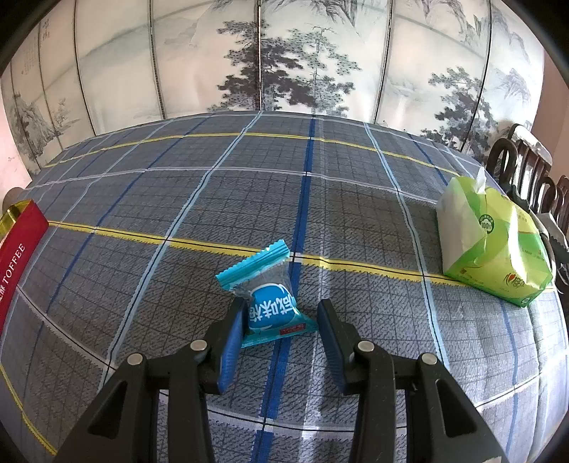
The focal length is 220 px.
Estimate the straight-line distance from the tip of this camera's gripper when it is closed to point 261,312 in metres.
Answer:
0.029

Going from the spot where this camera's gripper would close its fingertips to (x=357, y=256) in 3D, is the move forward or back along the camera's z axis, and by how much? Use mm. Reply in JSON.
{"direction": "forward", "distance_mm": 24}

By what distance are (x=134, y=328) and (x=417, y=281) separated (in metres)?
0.201

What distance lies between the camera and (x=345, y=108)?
2.442ft

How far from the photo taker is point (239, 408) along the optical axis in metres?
0.088

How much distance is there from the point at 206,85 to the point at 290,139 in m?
0.724

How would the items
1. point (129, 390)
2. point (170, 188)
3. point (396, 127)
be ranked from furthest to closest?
1. point (396, 127)
2. point (170, 188)
3. point (129, 390)

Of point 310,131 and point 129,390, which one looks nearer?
point 129,390

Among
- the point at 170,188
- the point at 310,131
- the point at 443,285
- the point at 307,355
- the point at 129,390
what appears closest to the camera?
the point at 129,390

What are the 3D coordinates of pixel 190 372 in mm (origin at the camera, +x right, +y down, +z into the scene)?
(-30, 42, 60)

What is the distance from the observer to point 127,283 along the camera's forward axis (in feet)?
0.436

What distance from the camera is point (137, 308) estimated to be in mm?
121

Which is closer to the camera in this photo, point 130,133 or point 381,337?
point 381,337

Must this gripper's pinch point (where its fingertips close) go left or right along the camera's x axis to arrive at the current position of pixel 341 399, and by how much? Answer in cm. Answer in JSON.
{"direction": "right", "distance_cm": 3.1}

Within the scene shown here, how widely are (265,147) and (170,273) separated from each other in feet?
0.662

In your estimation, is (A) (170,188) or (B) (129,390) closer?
(B) (129,390)

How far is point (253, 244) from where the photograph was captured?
0.519ft

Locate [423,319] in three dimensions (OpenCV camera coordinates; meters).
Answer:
(0.096, 0.049, 0.119)

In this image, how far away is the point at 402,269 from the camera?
14.6 centimetres

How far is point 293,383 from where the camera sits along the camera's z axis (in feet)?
0.321

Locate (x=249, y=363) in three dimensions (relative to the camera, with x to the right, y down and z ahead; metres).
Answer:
(-0.017, 0.062, 0.105)

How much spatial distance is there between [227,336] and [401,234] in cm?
16.0

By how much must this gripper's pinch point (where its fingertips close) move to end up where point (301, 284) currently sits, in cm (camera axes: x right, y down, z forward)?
(1.2, -1.2, 0.9)

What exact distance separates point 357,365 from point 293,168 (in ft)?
0.677

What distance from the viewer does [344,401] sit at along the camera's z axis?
90mm

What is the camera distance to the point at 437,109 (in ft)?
2.053

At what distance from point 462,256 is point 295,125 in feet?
1.024
